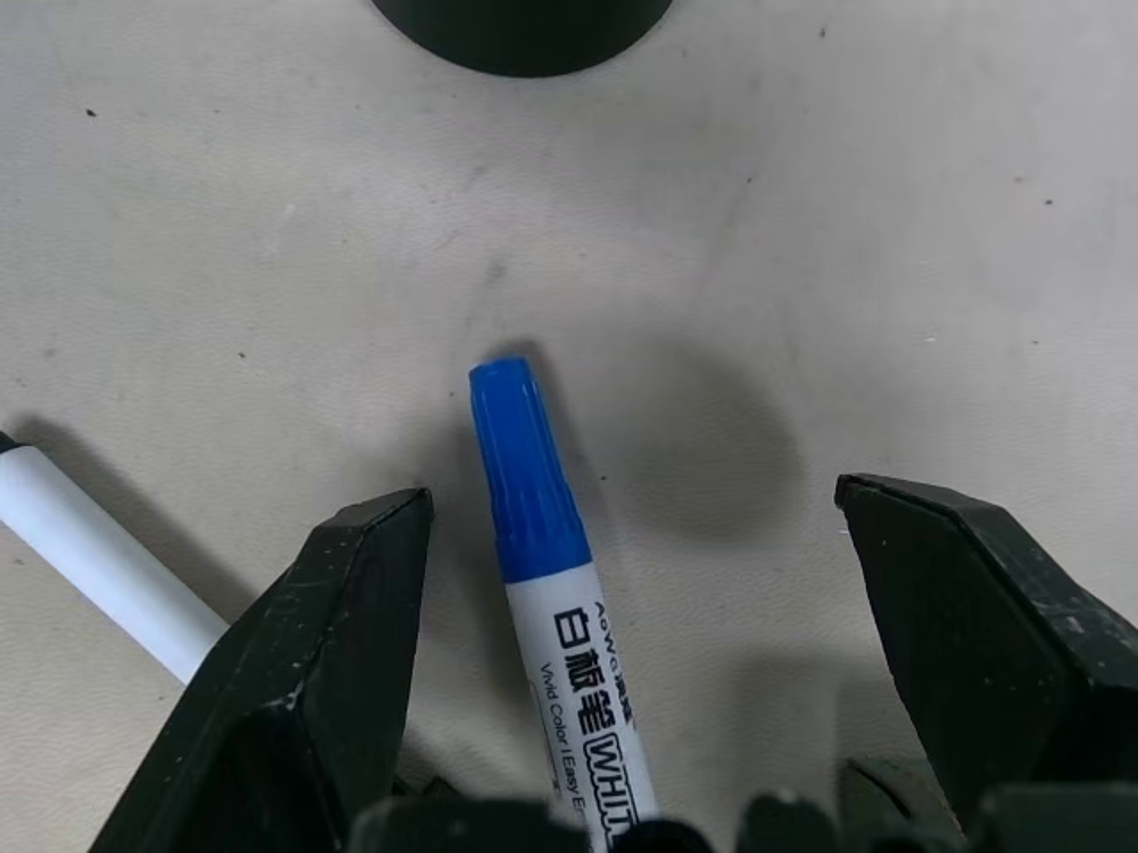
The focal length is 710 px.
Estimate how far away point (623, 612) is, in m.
0.113
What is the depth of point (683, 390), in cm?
11.8
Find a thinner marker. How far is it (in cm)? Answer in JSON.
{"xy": [96, 562], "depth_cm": 10.1}
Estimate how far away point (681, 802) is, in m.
0.109
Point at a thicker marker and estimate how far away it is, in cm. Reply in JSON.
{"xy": [553, 610], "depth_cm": 10.0}
